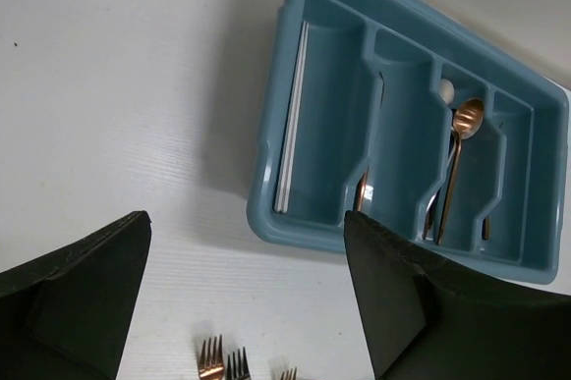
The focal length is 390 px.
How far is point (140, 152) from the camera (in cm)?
37.7
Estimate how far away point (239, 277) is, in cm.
42.0
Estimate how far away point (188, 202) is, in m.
0.397
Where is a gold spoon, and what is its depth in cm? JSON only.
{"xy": [469, 115], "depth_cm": 53.4}
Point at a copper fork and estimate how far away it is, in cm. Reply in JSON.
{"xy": [211, 360], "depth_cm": 39.9}
